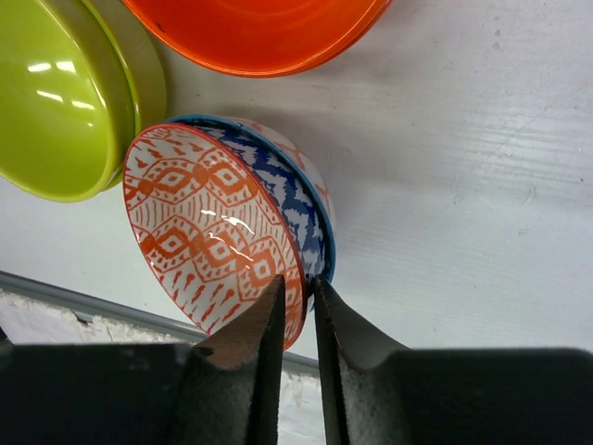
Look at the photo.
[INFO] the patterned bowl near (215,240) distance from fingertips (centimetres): 7.4
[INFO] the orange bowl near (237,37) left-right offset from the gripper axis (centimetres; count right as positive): -2.4
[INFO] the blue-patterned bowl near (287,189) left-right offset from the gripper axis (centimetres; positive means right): -0.5
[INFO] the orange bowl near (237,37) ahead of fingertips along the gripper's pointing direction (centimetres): 6.4
